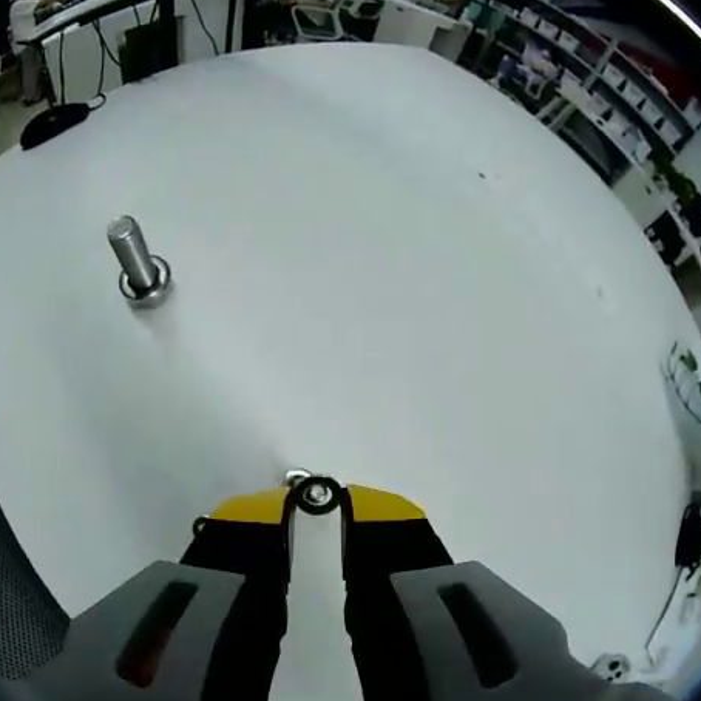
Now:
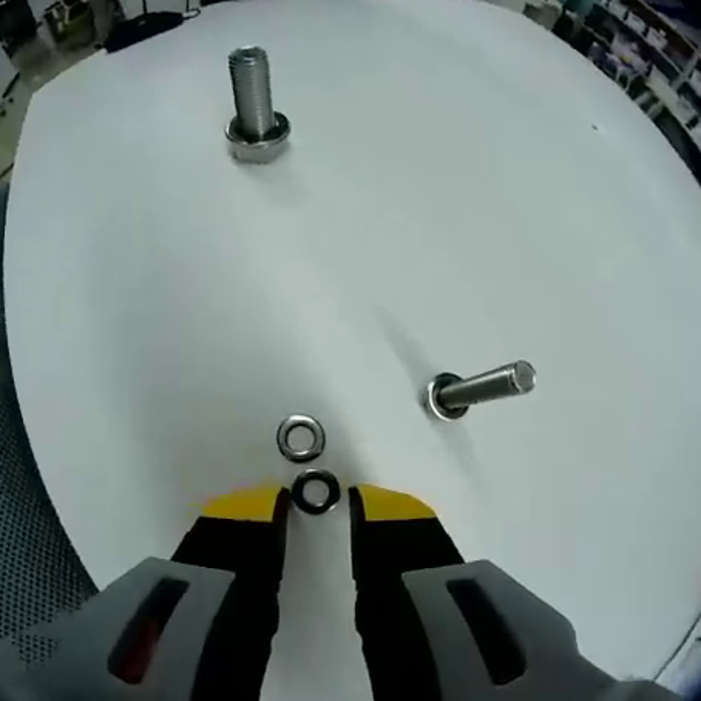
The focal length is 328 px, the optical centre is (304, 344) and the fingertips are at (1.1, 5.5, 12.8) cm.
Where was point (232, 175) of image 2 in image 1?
[130, 320]
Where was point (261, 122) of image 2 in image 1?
[146, 276]
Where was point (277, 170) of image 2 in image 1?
[167, 310]
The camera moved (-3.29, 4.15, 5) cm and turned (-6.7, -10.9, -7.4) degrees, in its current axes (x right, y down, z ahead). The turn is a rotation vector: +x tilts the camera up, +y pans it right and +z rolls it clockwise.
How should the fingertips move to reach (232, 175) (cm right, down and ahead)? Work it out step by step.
Match in image 1: (130, 320)
Lens distortion: too large to triangulate
Depth by eye: about 16.1 cm
Right of the camera: about -4.0 cm
Down from the camera: about -9.4 cm
From the fingertips = (right, down, depth) - fingertips = (-4.0, -9.4, 16.1) - (1.1, 5.5, 12.8) = (-5.1, -14.9, 3.3) cm
If I closed now, would that point be between the fingertips? no
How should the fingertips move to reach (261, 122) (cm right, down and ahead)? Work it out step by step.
Match in image 1: (146, 276)
Lens distortion: too large to triangulate
Depth by eye: about 14.2 cm
Right of the camera: about -2.2 cm
Down from the camera: about -11.6 cm
From the fingertips = (right, down, depth) - fingertips = (-2.2, -11.6, 14.2) - (1.1, 5.5, 12.8) = (-3.3, -17.1, 1.4) cm
If I closed now, would that point be between the fingertips? no
